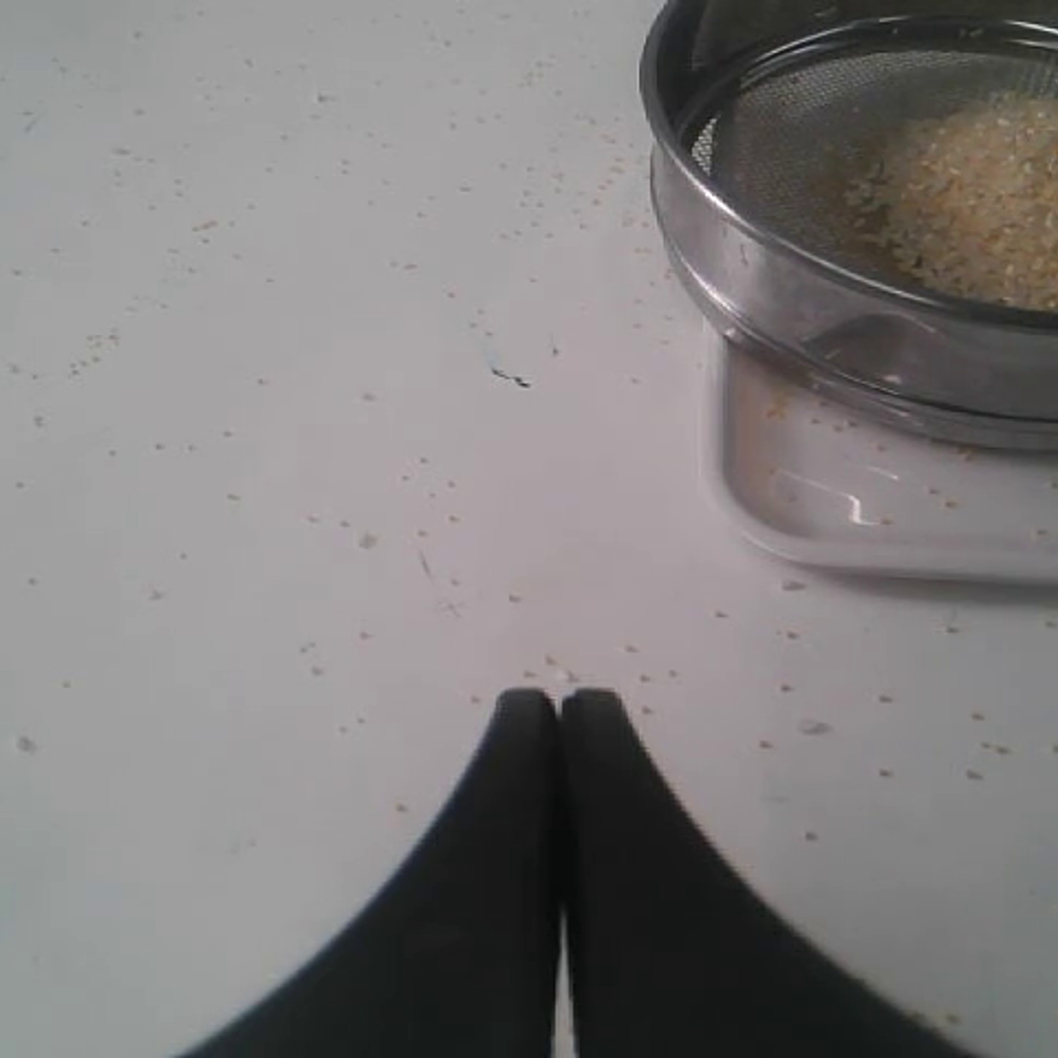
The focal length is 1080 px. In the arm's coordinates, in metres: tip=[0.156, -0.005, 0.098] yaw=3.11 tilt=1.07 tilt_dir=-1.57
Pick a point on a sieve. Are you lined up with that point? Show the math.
Sieve: at (898, 331)
Going straight down, the gripper lands at: (578, 1042)
Offset right in the picture: about 0.077 m
Offset up in the picture: about 0.136 m
Picture right, in the arm's axes = (cos(yaw), sin(yaw)) = (cos(3.11), sin(3.11)) = (-1.000, 0.032)
Picture up, in the arm's axes = (-sin(yaw), cos(yaw)) = (-0.032, -1.000)
Move = offset right * picture right + offset up * picture up = 0.077 * (-1.000, 0.032) + 0.136 * (-0.032, -1.000) = (-0.081, -0.134) m
Goal = tip + move = (0.156, -0.005) + (-0.081, -0.134) = (0.075, -0.139) m
Distance to move = sqrt((-0.081)^2 + (-0.134)^2) = 0.157 m
Lined up (within 0.02 m)? 0.157 >= 0.02, so no
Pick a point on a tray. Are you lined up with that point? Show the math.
Tray: at (942, 519)
Going straight down, the gripper lands at: (578, 1042)
Offset right in the picture: about 0.093 m
Offset up in the picture: about 0.117 m
Picture right, in the arm's axes = (cos(yaw), sin(yaw)) = (cos(3.11), sin(3.11)) = (-1.000, 0.032)
Picture up, in the arm's axes = (-sin(yaw), cos(yaw)) = (-0.032, -1.000)
Move = offset right * picture right + offset up * picture up = 0.093 * (-1.000, 0.032) + 0.117 * (-0.032, -1.000) = (-0.097, -0.114) m
Goal = tip + move = (0.156, -0.005) + (-0.097, -0.114) = (0.059, -0.119) m
Distance to move = sqrt((-0.097)^2 + (-0.114)^2) = 0.150 m
Lined up (within 0.02 m)? 0.150 >= 0.02, so no
